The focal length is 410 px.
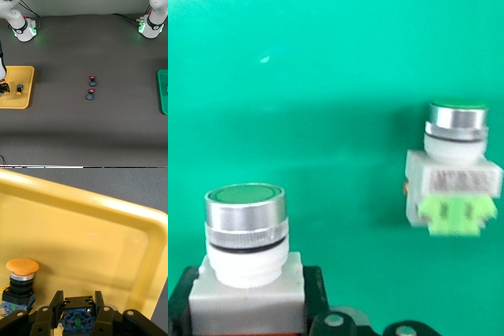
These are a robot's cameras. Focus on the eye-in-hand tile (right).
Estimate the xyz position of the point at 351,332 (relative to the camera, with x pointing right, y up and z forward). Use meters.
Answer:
(0.004, -0.044, 0.114)

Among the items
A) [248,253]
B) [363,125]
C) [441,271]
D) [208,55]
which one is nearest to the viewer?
[248,253]

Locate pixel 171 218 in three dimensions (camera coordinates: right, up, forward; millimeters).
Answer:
(-91, -28, 221)

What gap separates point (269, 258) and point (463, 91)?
141mm

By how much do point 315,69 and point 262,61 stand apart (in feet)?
0.089

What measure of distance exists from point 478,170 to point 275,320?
4.74 inches

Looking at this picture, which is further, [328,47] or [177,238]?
[177,238]

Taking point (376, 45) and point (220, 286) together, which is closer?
point (220, 286)

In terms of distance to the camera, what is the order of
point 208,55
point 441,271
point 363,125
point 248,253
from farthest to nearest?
point 441,271
point 363,125
point 208,55
point 248,253

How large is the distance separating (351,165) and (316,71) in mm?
53

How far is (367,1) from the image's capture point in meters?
0.200

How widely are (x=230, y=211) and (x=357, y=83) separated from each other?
0.113 metres

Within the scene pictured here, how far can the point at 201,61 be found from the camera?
19.8 centimetres

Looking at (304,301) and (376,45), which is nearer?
(304,301)

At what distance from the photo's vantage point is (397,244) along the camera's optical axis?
0.791 ft

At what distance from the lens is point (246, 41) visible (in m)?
0.198

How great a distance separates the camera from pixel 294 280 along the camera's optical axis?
5.36 inches

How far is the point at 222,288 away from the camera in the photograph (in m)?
0.131

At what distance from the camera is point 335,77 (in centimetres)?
20.9

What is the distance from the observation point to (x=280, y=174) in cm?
22.1

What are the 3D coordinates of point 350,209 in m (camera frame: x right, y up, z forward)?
(0.007, -0.023, 0.232)

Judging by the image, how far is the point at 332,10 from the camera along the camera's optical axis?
7.82 inches

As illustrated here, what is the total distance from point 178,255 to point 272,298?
123 mm
